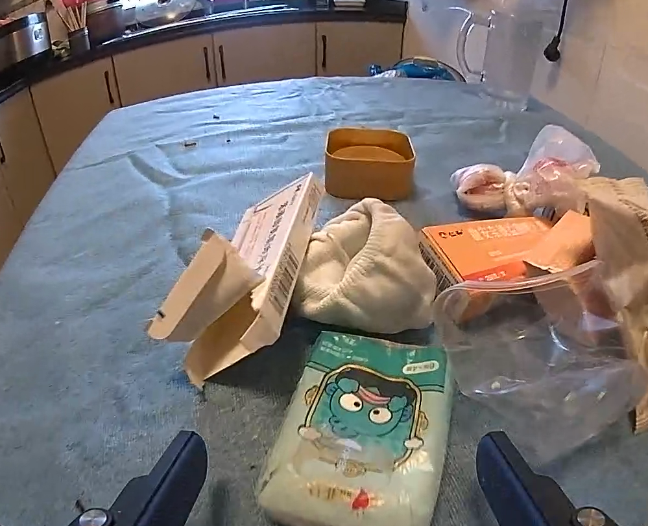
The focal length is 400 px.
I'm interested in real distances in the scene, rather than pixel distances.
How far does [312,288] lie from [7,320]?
0.620 feet

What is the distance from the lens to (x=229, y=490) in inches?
4.74

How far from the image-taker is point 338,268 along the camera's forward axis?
7.02 inches

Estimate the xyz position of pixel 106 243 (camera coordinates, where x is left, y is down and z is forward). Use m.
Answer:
(0.146, -0.018, 0.241)

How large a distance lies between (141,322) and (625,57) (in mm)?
807

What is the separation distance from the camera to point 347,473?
0.11 m

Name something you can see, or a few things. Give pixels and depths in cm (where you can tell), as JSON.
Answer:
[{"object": "pink-and-clear bag", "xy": [540, 170]}, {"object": "opened cream carton", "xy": [248, 280], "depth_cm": 14.1}, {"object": "orange box", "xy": [482, 254], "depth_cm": 18.8}, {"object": "white cloth", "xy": [365, 267], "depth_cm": 15.5}, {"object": "blue-covered table", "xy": [86, 299], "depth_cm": 19.8}, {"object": "green tissue pack", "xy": [365, 442], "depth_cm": 11.8}]

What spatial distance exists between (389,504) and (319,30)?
1521 millimetres

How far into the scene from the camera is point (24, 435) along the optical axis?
12.9 centimetres

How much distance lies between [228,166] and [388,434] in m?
0.27

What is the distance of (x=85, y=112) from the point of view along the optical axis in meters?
1.24

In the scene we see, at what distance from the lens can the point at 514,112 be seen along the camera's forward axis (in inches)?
19.94

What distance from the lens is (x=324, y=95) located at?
1.636 ft

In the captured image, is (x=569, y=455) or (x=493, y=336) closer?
(x=569, y=455)

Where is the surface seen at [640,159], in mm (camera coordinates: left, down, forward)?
(-542, -212, 520)

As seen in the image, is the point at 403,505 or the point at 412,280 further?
the point at 412,280

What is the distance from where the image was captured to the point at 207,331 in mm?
152

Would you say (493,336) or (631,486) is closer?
(631,486)
